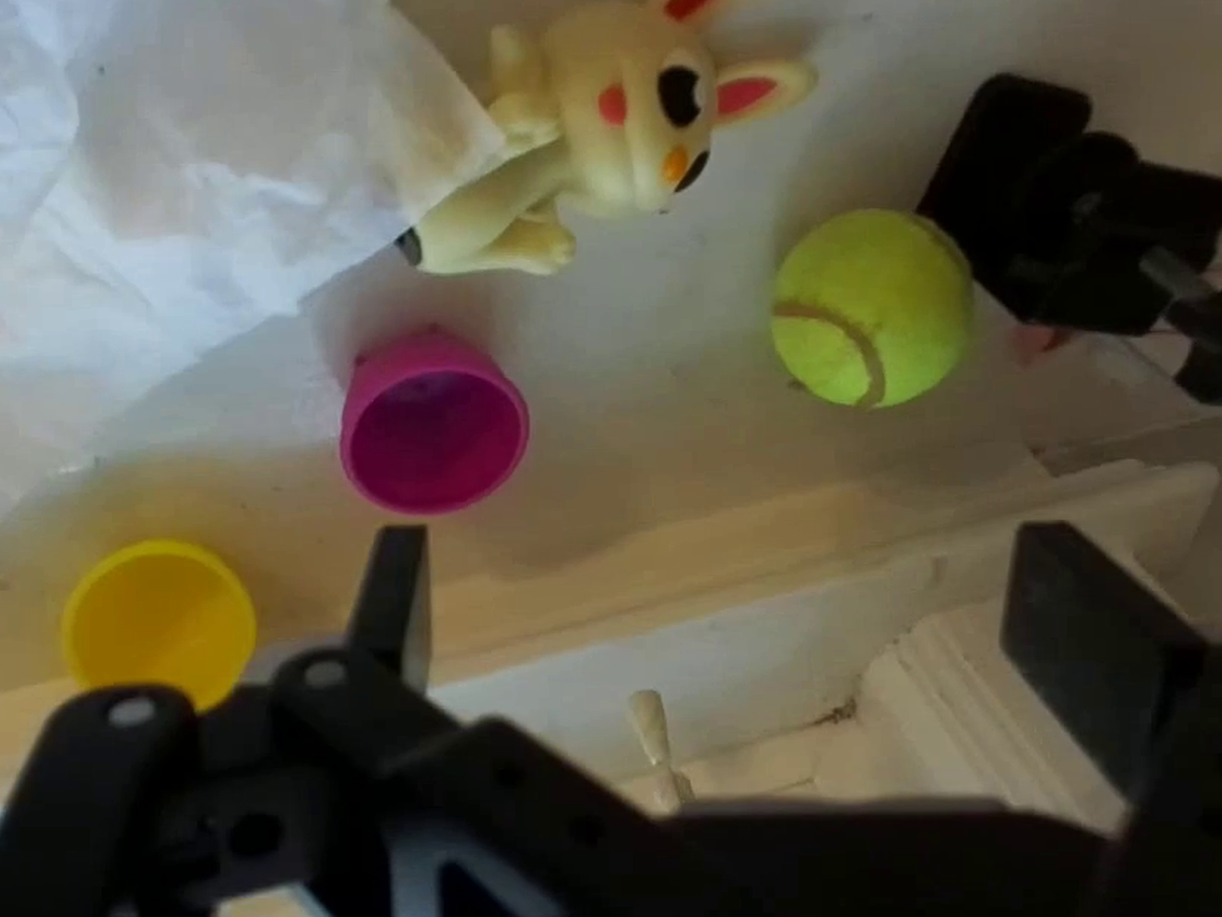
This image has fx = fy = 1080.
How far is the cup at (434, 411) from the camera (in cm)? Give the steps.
Real size ≈ 6.2 cm
Edges: (434, 330), (434, 514)
Size in pixels = 514 − 330 = 184 px
Distance = focal length × real size / size in pixels = 1080 × 6.2 / 184 = 36.4 cm
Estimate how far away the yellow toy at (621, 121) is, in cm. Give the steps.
Real size ≈ 5.7 cm
Edges: (561, 16), (668, 203)
Size in pixels = √((668 − 561)² + (203 − 16)²) = 215 px
Distance = focal length × real size / size in pixels = 1080 × 5.7 / 215 = 28.6 cm
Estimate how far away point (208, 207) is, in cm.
30.9
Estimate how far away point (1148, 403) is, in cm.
47.8
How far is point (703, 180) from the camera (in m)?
0.344
